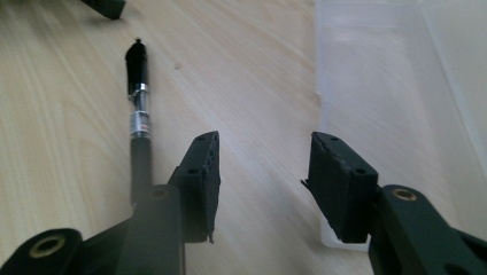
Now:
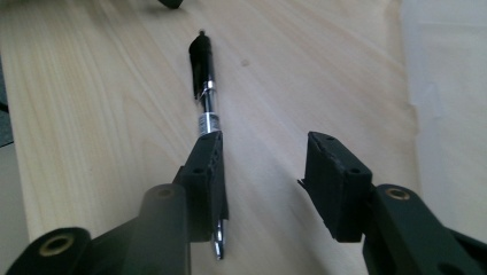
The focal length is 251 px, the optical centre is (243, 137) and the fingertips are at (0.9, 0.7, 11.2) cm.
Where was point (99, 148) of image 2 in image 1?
[38, 150]
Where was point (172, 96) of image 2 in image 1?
[110, 100]
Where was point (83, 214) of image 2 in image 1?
[20, 212]
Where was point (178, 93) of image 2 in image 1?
[116, 96]
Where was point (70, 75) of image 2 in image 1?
[11, 84]
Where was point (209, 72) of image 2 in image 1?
[142, 76]
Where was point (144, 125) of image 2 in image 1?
[82, 127]
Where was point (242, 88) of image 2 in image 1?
[174, 89]
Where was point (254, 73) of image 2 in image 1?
[185, 75]
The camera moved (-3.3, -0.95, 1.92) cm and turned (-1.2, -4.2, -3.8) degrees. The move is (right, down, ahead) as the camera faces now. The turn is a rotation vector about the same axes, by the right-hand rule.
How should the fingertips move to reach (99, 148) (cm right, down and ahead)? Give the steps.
Same point in image 1: (38, 150)
Lens distortion: small
With the camera's turn undone = (38, 150) rotated by (1.2, 4.2, 3.8) degrees = (67, 132)
Parallax in x = 67 - 99 = -32 px
Pixels from centre = 67 - 243 = -176 px
Depth = (focal length × move right - pixels from centre × move ahead) / parallax = (251 × (-3.3) - (-176) × 1.92) / (-32) = (-828.3 - (-337.92)) / (-32) = -490.38 / (-32) = 15.3 cm
Right of the camera = (x - centre x) × depth / focal length = (99 - 243) × 15.3 / 251 = -8.8 cm
Down from the camera = (y - centre y) × depth / focal length = (148 - 137) × 15.3 / 251 = 0.7 cm
Offset = (right, down, depth) - fingertips = (-8.8, 0.7, 15.3) - (0.9, 0.7, 11.2) = (-9.7, 0.0, 4.1) cm
Between the fingers? no
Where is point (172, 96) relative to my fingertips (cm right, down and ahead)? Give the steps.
Same point in image 1: (110, 100)
Lens distortion: small
With the camera's turn undone = (110, 100) rotated by (1.2, 4.2, 3.8) degrees = (135, 88)
Parallax in x = 135 - 172 = -37 px
Pixels from centre = 135 - 243 = -108 px
Depth = (focal length × move right - pixels from centre × move ahead) / parallax = (251 × (-3.3) - (-108) × 1.92) / (-37) = (-828.3 - (-207.36)) / (-37) = -620.94 / (-37) = 16.8 cm
Right of the camera = (x - centre x) × depth / focal length = (172 - 243) × 16.8 / 251 = -4.8 cm
Down from the camera = (y - centre y) × depth / focal length = (96 - 137) × 16.8 / 251 = -2.7 cm
Offset = (right, down, depth) - fingertips = (-4.8, -2.7, 16.8) - (0.9, 0.7, 11.2) = (-5.7, -3.4, 5.6) cm
Between the fingers? no
